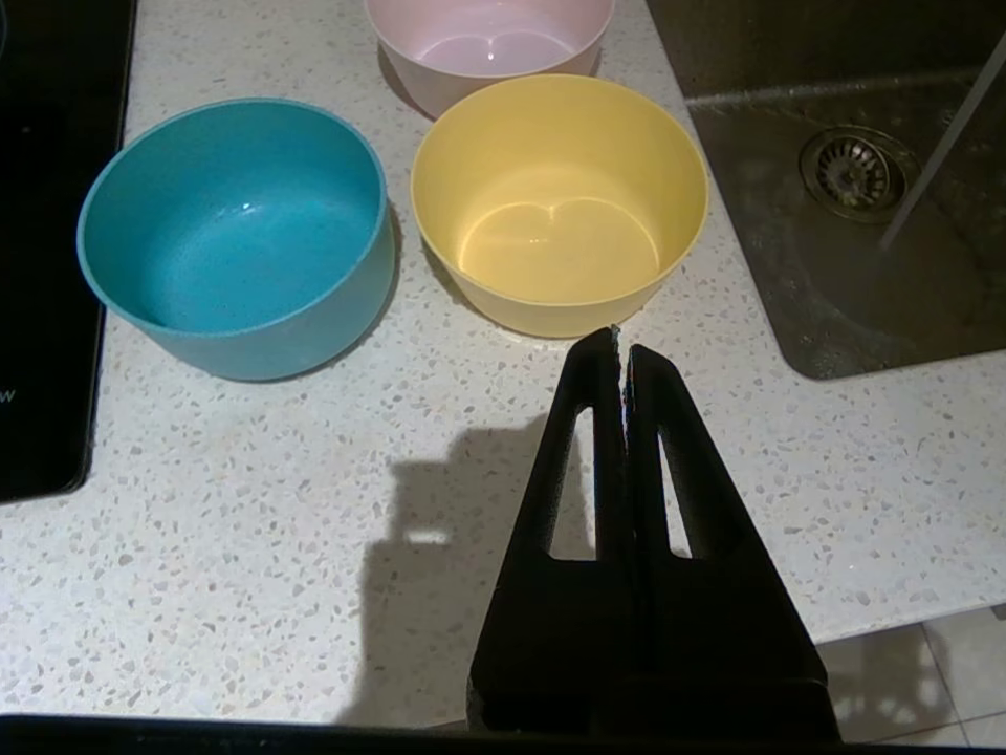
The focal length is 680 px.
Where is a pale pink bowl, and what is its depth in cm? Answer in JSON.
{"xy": [460, 45], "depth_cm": 36.8}
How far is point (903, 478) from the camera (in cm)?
26.2
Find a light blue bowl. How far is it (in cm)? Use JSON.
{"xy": [233, 227], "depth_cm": 30.0}
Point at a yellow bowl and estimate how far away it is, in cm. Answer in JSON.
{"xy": [559, 171], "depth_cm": 31.5}
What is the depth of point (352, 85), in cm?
35.1
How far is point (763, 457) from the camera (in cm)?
26.4
